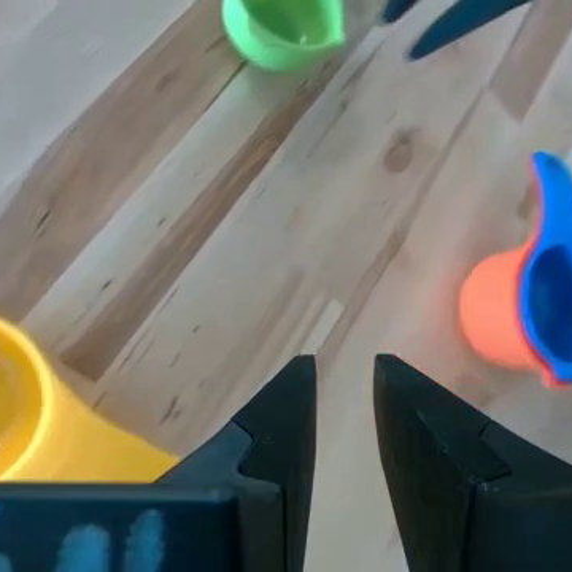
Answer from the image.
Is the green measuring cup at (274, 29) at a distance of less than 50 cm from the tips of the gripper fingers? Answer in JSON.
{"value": true}

